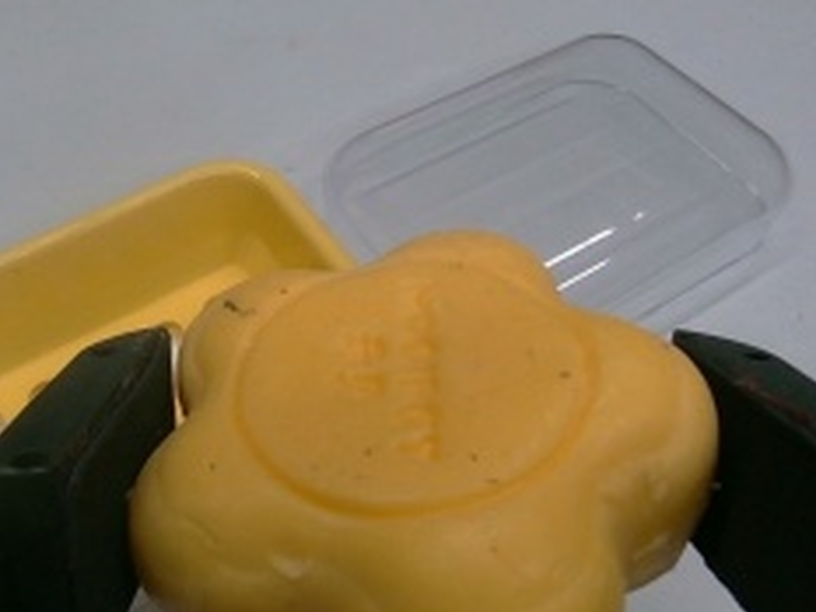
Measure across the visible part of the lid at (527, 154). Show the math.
Actual size ≈ 13.0 cm
Edges: (394, 121), (771, 215)
Size in pixels = √((771 − 394)² + (215 − 121)²) = 389 px
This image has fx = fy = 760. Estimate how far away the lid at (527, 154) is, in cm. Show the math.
Distance from the camera = focal length × actual size ÷ size in pixels = 760 × 13.0 ÷ 389 = 25.4 cm
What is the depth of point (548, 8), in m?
0.311
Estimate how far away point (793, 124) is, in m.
0.272
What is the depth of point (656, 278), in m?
0.234
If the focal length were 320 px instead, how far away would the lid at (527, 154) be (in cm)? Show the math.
Distance from the camera = focal length × actual size ÷ size in pixels = 320 × 13.0 ÷ 389 = 10.7 cm
